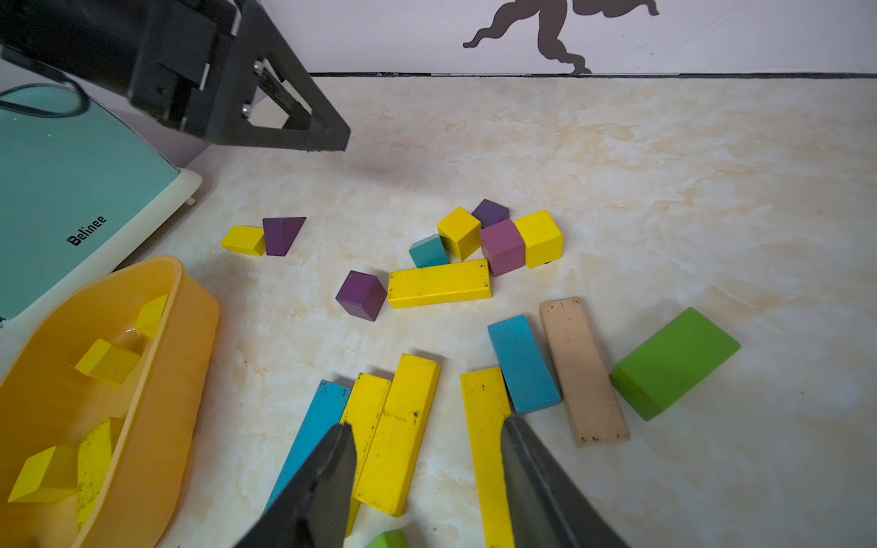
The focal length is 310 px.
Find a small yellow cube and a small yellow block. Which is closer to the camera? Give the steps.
Small yellow cube: at (458, 227), depth ≈ 27.9 cm
Small yellow block: at (540, 233), depth ≈ 25.2 cm
Compare the depths: 25.2 < 27.9
Closer to the camera: small yellow block
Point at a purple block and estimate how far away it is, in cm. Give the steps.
Location: (361, 295)
Endpoints: (342, 285), (382, 304)
Size in the image = √((382 - 342)² + (304 - 285)²) = 44 px
Real size ≈ 3.9 cm
Distance from the camera = focal length · real size / size in the image = 310 · 3.9 / 44 = 27.5 cm
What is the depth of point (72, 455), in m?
0.259
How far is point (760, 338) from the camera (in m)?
0.198
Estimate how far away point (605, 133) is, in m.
0.338
